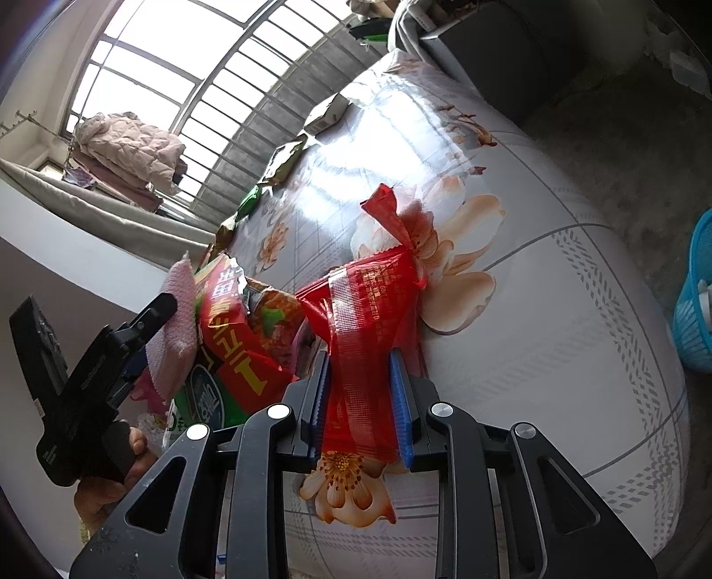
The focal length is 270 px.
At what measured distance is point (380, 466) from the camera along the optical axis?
0.371 feet

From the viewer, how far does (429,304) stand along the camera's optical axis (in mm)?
130

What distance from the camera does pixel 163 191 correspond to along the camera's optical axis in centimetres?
123.1

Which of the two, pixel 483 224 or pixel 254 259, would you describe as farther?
pixel 254 259

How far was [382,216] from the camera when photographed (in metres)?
0.14

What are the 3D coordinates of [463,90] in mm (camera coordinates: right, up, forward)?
(99, 199, 201)

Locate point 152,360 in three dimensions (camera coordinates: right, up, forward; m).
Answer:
(-0.171, -0.054, 0.169)

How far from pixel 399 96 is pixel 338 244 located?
188 millimetres

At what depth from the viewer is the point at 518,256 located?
0.10 m

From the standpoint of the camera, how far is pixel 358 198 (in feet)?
0.70

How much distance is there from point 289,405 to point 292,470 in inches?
0.95

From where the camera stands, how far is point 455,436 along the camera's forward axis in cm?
6.6

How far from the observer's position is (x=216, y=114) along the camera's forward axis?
144.5 centimetres

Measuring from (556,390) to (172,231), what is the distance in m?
1.61

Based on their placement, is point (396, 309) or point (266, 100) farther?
point (266, 100)

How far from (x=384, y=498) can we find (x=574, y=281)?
128mm

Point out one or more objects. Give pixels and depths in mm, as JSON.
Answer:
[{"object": "floral tabletop", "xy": [556, 334], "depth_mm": 84}]
